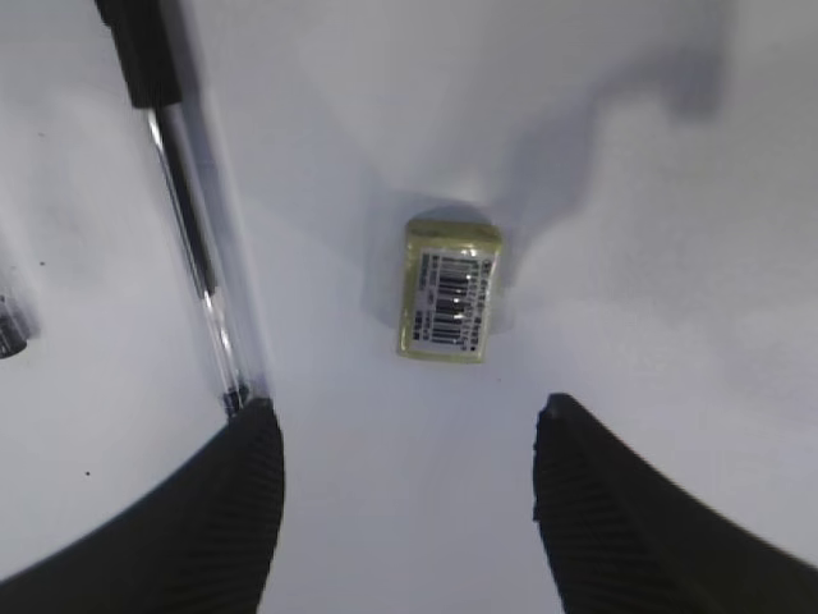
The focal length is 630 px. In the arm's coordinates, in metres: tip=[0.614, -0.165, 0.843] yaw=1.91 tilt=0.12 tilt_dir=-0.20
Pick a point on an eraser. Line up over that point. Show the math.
Eraser: at (449, 305)
Where the gripper would land: (411, 321)
Gap right in the picture ≈ 0.008 m
Gap up in the picture ≈ 0.005 m
Picture right, in the arm's axes = (cos(yaw), sin(yaw)) = (cos(1.91), sin(1.91)) = (-0.333, 0.943)
Picture up, in the arm's axes = (-sin(yaw), cos(yaw)) = (-0.943, -0.333)
Move = gap right * picture right + gap up * picture up = 0.008 * (-0.333, 0.943) + 0.005 * (-0.943, -0.333) = (-0.007, 0.006) m
Goal = tip + move = (0.614, -0.165) + (-0.007, 0.006) = (0.607, -0.159) m
Length of the move = sqrt((-0.007)^2 + 0.006^2) = 0.009 m
Lined up already (within 0.02 m)? 0.009 < 0.02, so yes
